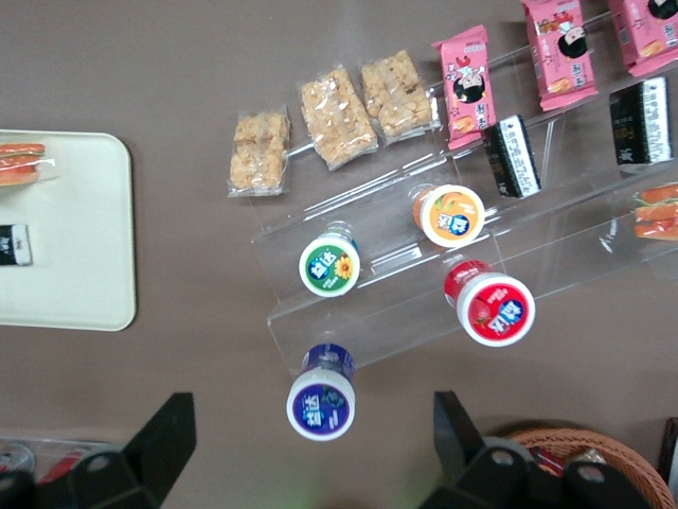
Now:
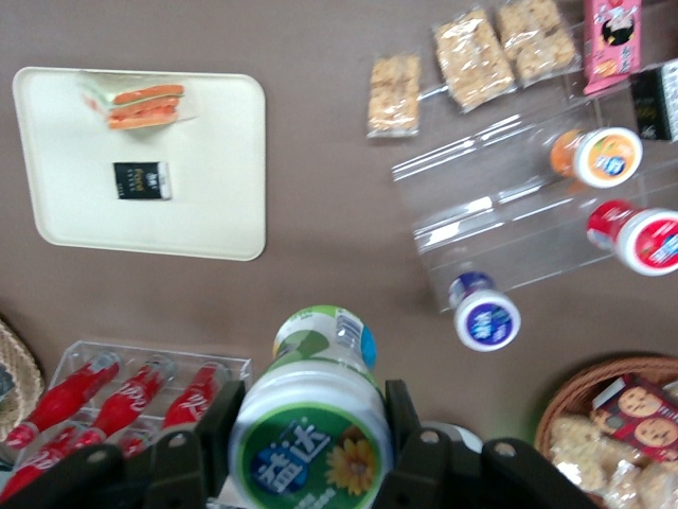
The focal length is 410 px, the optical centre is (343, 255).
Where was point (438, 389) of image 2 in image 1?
[335, 471]
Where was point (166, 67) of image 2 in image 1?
[25, 125]
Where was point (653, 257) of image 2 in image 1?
[490, 326]
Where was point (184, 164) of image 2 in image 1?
[46, 227]
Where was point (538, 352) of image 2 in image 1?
hidden
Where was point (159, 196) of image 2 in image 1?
[13, 262]
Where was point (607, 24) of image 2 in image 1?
[458, 82]
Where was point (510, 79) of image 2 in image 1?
[369, 135]
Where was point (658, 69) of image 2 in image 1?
[497, 125]
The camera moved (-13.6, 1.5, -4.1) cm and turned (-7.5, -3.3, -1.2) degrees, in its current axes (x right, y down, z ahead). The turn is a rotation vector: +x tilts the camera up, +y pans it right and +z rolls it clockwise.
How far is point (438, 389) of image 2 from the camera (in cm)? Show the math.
Same point in image 1: (335, 471)
Lens distortion: small
Corrected for the turn = (335, 471) rotated by (7.5, 3.3, 1.2) degrees = (355, 407)
Parallax in x = 355 − 438 = -83 px
Pixels from centre = 355 − 343 = 12 px
Depth = (focal length × move right − pixels from centre × move ahead) ÷ parallax = (410 × (-13.6) − 12 × (-4.1)) ÷ (-83) = (-5576 − (-49.2)) ÷ (-83) = -5526.8 ÷ (-83) = 66.6 cm
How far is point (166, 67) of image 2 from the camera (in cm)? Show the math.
Same point in image 1: (25, 125)
Lens distortion: small
Corrected for the turn = (25, 125) rotated by (7.5, 3.3, 1.2) degrees = (49, 63)
Parallax in x = 49 − 166 = -117 px
Pixels from centre = 49 − 343 = -294 px
Depth = (focal length × move right − pixels from centre × move ahead) ÷ parallax = (410 × (-13.6) − (-294) × (-4.1)) ÷ (-117) = (-5576 − 1205.4) ÷ (-117) = -6781.4 ÷ (-117) = 58.0 cm
